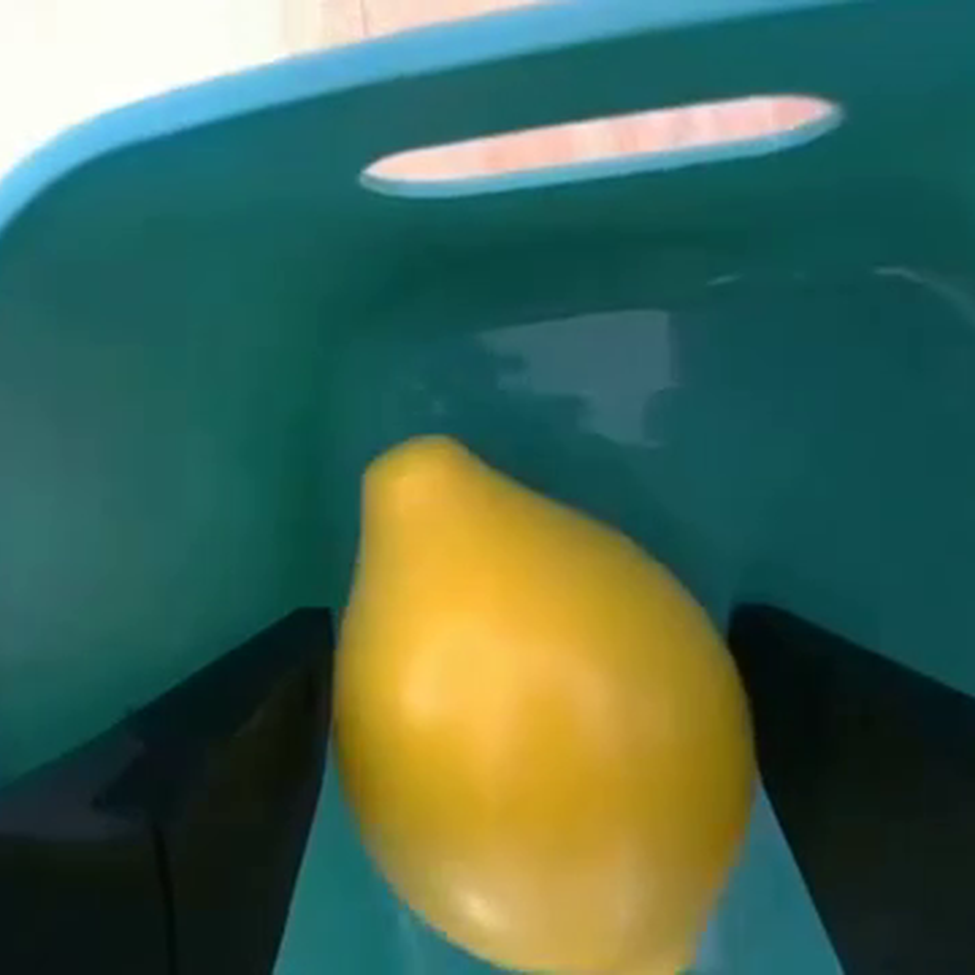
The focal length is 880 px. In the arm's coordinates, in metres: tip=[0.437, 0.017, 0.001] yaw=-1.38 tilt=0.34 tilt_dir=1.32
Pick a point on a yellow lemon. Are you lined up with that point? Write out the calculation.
Yellow lemon: at (545, 719)
Spot straight below the gripper: (536, 638)
Error right in the picture ≈ 0.007 m
Error up in the picture ≈ 0.003 m
Picture right, in the arm's axes = (cos(yaw), sin(yaw)) = (cos(-1.38), sin(-1.38)) = (0.190, -0.982)
Picture up, in the arm's axes = (-sin(yaw), cos(yaw)) = (0.982, 0.190)
Move = error right × picture right + error up × picture up = 0.007 × (0.190, -0.982) + 0.003 × (0.982, 0.190) = (0.004, -0.006) m
New position = tip + move = (0.437, 0.017) + (0.004, -0.006) = (0.441, 0.011) m
Distance to move = √(0.004² + (-0.006)²) = 0.007 m
Lined up (within 0.02 m)? 0.007 < 0.02, so yes
